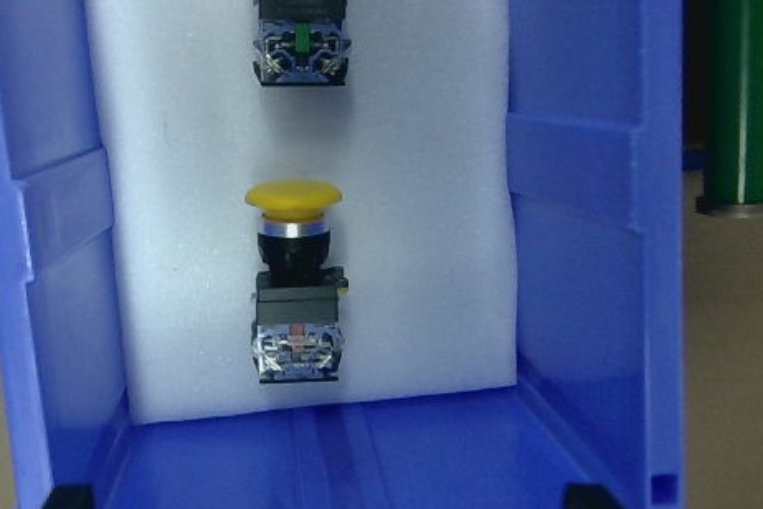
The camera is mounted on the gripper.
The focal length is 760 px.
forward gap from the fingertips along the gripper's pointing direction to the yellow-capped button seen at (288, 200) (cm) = 13.6
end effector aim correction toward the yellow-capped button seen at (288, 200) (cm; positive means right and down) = -0.8, -5.2
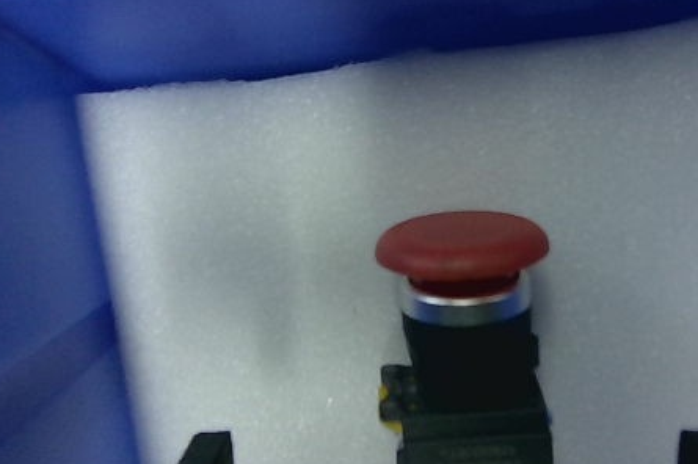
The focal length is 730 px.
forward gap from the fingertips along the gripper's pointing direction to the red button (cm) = 1.1
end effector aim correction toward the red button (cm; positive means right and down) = +0.1, -4.3
